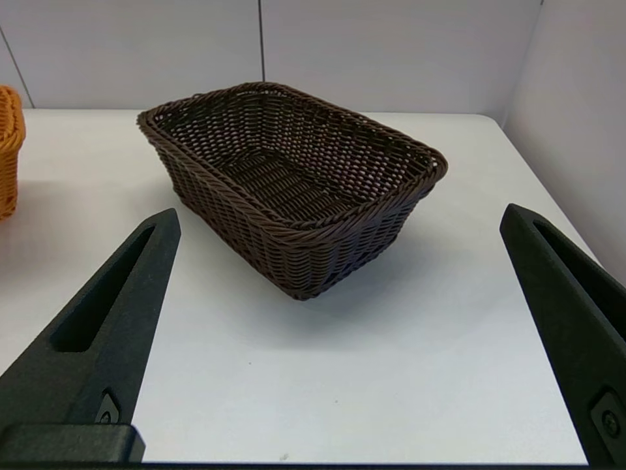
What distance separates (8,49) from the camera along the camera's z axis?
66.1cm

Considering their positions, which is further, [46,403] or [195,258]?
[195,258]

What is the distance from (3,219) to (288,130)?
349 millimetres

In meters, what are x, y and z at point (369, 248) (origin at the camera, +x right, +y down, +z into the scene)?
(0.051, 0.012, 0.384)

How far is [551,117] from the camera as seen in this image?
1.911ft

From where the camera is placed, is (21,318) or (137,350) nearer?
(137,350)

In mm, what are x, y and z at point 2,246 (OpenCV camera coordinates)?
(-329, 12, 433)

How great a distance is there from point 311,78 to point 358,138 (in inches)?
10.60

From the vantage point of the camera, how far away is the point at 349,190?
1.597ft

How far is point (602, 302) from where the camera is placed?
90 millimetres

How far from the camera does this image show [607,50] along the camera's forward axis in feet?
1.56

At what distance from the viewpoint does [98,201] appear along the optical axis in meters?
0.50

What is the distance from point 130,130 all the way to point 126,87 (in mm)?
100

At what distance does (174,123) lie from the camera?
1.596 feet

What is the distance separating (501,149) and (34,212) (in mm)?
612

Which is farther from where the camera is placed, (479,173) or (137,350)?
(479,173)

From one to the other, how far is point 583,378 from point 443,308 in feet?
0.94

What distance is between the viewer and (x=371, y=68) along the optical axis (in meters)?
0.67

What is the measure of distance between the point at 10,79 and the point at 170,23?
12.07 inches

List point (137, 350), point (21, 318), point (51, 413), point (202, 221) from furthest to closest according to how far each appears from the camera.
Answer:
1. point (202, 221)
2. point (21, 318)
3. point (137, 350)
4. point (51, 413)

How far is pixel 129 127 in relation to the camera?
2.164ft

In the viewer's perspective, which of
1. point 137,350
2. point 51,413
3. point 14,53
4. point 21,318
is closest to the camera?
point 51,413

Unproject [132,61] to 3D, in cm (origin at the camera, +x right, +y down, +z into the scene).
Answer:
(-29.0, -27.9, 66.7)
